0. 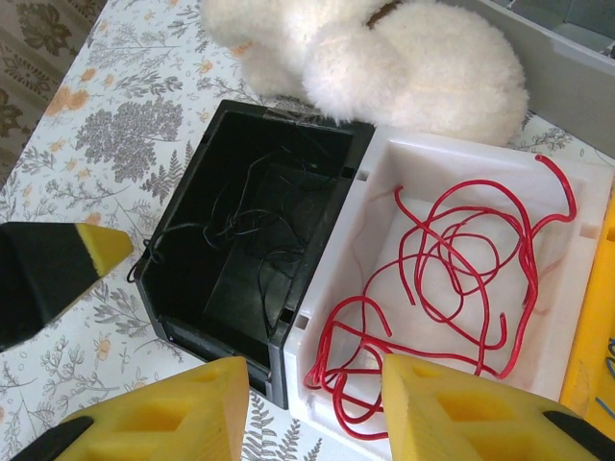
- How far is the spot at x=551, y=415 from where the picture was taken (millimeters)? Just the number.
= 62
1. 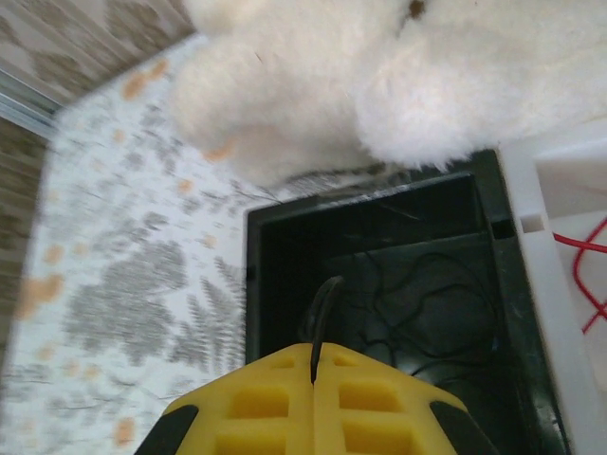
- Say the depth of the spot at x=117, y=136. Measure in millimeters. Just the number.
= 415
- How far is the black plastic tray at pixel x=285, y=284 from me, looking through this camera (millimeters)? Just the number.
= 196
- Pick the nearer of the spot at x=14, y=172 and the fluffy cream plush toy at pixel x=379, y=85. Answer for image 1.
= fluffy cream plush toy at pixel x=379, y=85
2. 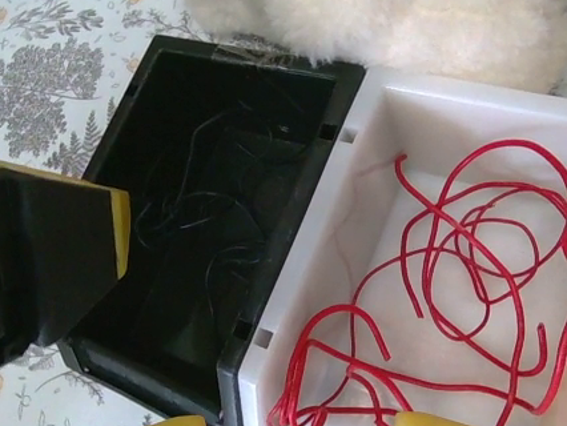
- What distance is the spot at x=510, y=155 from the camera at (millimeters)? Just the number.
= 222
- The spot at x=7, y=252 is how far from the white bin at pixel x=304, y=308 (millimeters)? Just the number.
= 108
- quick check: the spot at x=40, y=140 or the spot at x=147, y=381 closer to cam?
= spot at x=147, y=381
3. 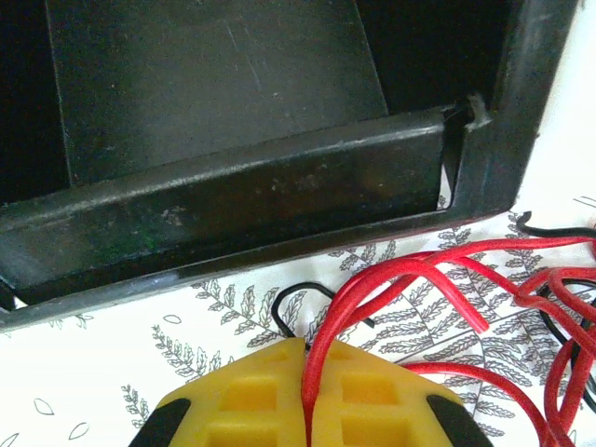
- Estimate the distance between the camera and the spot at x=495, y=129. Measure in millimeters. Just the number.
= 60
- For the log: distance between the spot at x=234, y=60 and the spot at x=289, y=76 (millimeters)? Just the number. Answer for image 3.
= 18
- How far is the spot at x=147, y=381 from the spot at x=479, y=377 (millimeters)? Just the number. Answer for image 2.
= 158
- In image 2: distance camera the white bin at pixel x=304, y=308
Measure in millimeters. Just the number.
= 207
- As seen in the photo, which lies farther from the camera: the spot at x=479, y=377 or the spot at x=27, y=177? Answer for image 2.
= spot at x=479, y=377
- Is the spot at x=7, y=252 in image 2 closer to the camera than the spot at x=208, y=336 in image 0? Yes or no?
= yes
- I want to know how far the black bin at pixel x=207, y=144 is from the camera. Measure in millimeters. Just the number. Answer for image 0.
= 264
